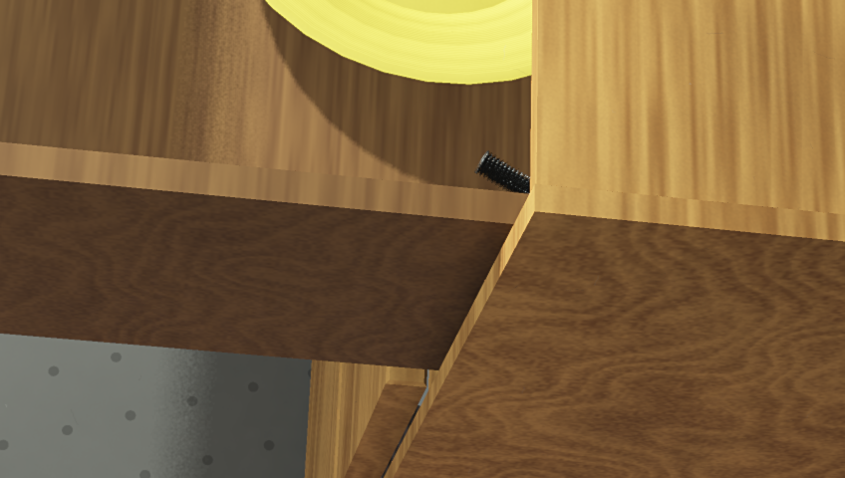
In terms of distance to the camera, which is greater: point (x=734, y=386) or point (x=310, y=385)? point (x=310, y=385)
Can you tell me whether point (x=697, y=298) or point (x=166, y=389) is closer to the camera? point (x=697, y=298)
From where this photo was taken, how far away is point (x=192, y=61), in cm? 53.0
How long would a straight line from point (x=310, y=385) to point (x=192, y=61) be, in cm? 28.1
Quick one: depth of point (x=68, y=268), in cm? 44.7
